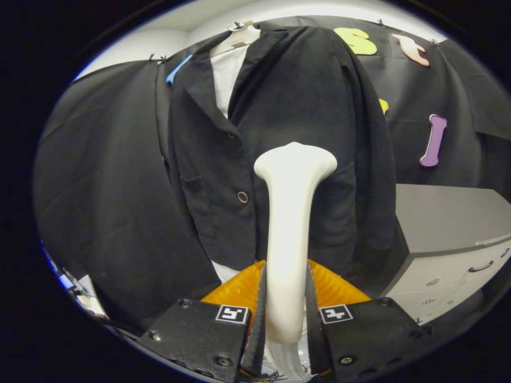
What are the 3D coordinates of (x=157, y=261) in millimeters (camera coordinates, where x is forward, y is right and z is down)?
(845, -640, 479)

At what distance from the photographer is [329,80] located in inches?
7.56

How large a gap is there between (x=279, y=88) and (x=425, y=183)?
82.3 cm

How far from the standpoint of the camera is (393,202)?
200 millimetres

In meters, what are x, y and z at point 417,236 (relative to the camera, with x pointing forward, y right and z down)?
(0.175, 0.262, 0.088)

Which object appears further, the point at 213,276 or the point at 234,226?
the point at 213,276

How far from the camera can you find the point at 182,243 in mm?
1008

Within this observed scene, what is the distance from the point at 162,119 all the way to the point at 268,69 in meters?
0.90

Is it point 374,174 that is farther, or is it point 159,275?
point 159,275

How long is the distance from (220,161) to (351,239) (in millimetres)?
272

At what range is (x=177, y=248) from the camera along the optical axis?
3.212 ft

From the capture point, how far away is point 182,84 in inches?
10.68

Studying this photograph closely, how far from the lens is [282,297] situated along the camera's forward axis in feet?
0.32

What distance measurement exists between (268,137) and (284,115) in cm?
4.4

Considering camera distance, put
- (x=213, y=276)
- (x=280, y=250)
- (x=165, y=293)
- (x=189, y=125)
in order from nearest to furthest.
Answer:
1. (x=280, y=250)
2. (x=189, y=125)
3. (x=165, y=293)
4. (x=213, y=276)

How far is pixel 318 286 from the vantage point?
0.09 metres

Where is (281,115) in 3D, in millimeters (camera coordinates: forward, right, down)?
(230, 33, -128)

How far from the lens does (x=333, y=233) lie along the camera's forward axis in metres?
0.24

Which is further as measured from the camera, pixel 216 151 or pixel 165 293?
pixel 165 293

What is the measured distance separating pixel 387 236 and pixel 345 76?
32.2 cm

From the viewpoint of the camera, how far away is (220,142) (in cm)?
28.4

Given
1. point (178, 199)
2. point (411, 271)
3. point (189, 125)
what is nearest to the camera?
point (411, 271)

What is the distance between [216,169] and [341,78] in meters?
0.28
